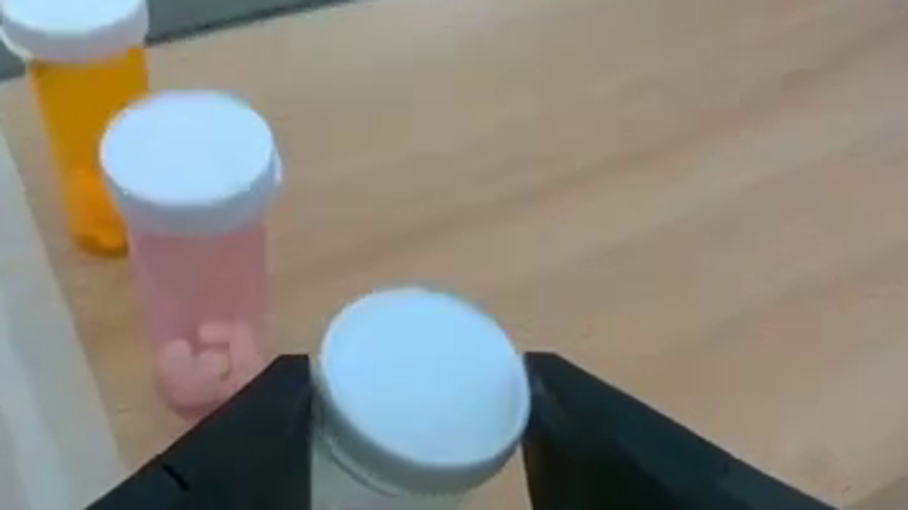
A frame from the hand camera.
### Reading the scene left to right like a line of text, which comes first, the white cap at <419, 368> or the small pink medicine bottle at <187, 149>?
the small pink medicine bottle

### If a cloth were dragged sideways across the view toward the left, which would be the final one it met, the white cap at <419, 368> or the orange bottle at <72, 11>?
the orange bottle

### If a marble started at the small pink medicine bottle at <187, 149> and rolled straight toward the left edge of the photo, would it cross the photo's centre line?
no

### If the camera fired its flash, would the white cap at <419, 368> catch less of that light than the orange bottle at <72, 11>?
no

### If the photo were flipped horizontally, which side would the orange bottle at <72, 11> be on, left or right?
right

